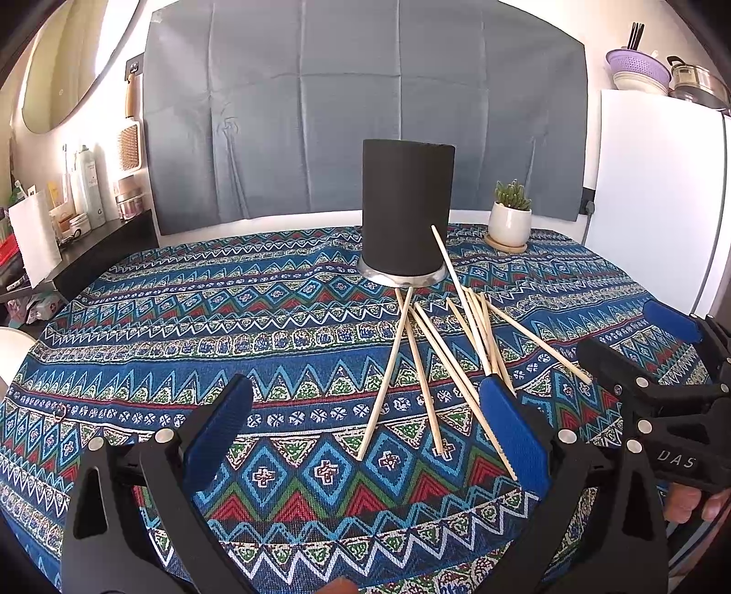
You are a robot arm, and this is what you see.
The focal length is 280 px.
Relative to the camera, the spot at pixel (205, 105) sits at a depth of 42.4cm.
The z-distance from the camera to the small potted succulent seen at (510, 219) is 41.6cm.
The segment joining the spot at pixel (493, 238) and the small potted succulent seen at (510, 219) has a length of 5.0cm.
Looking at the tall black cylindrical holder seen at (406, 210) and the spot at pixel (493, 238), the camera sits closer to the tall black cylindrical holder seen at (406, 210).
